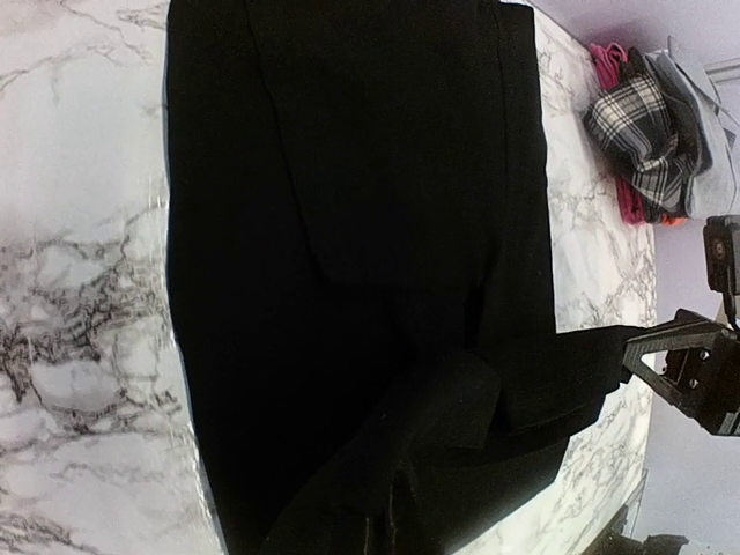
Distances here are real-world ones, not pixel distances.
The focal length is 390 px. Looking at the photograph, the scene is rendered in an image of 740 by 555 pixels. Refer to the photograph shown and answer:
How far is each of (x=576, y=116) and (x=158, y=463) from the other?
1.555 ft

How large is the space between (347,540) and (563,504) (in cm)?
41.2

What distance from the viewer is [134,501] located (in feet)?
0.445

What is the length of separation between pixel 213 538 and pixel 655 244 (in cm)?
71.0

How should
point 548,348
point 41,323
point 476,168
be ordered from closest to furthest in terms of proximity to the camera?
point 41,323 → point 548,348 → point 476,168

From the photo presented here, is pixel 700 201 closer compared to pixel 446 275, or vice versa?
pixel 446 275

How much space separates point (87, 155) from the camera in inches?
5.04

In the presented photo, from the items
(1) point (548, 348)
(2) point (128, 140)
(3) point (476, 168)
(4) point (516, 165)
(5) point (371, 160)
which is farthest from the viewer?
(4) point (516, 165)

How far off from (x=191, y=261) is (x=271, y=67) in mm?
101

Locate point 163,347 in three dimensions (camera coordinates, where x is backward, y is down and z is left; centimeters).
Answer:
(-14.9, 2.7, 9.2)

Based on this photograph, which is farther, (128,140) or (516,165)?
(516,165)

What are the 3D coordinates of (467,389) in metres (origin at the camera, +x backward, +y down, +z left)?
(-0.183, 0.051, -0.044)

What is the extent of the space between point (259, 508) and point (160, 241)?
5.31 inches

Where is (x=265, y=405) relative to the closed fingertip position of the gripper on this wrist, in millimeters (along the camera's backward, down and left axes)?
(-78, 3, 53)

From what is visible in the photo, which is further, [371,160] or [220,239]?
[371,160]

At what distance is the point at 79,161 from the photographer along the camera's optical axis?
0.414 feet

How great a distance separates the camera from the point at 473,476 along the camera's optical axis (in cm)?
23.7

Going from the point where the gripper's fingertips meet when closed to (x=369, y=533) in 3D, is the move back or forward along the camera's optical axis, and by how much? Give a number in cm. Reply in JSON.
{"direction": "back", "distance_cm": 2.8}

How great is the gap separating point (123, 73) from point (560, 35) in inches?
18.02

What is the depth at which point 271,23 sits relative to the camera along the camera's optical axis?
164 millimetres

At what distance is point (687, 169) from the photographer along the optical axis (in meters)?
0.330

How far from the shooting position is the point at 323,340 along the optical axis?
0.189 meters

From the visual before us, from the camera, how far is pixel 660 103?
0.328 meters

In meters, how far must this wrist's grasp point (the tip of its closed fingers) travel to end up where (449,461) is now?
0.136

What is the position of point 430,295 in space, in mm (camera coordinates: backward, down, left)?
(-225, 6, -31)

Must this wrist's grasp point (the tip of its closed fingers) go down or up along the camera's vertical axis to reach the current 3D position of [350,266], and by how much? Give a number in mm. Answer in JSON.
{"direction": "up", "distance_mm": 63}

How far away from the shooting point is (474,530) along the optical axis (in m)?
0.257
